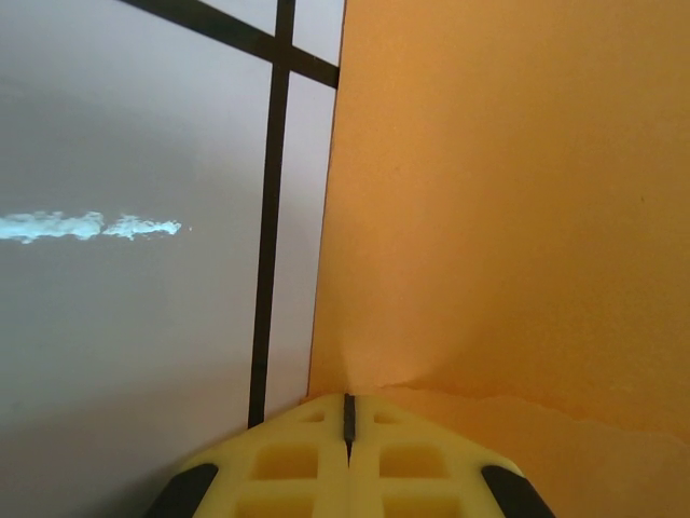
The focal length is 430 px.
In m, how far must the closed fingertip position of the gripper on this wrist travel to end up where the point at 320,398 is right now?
0.010

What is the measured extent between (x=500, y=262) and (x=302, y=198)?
40 mm

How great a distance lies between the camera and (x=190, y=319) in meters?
0.063

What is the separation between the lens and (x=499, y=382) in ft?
0.277

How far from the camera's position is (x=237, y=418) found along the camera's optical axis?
0.245ft

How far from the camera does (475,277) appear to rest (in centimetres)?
8.5

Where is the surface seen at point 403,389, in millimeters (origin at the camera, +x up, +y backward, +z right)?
(-28, -92, 13)

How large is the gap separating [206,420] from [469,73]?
77 mm

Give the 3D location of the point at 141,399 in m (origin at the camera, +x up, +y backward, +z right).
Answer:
(-0.019, -0.059, -0.028)

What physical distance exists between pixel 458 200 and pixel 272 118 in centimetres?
3.9

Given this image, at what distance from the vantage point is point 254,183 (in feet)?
0.224

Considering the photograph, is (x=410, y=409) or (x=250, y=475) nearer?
(x=250, y=475)

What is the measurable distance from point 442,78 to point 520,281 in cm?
4.1

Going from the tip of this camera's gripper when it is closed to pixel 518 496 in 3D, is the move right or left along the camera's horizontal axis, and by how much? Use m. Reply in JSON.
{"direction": "right", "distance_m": 0.022}

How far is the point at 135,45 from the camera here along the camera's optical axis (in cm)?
5.0

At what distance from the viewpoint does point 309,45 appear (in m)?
0.072

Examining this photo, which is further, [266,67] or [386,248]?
[386,248]

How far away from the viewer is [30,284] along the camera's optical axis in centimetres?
4.5

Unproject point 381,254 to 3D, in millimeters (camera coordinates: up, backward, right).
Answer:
(2, -87, 8)

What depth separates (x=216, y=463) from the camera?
0.213 feet

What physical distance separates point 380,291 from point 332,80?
0.138 ft

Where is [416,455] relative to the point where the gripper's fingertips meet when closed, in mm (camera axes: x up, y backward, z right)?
(1, 22, 11)

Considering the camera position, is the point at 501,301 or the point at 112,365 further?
the point at 501,301

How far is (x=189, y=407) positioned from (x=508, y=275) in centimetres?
6.2
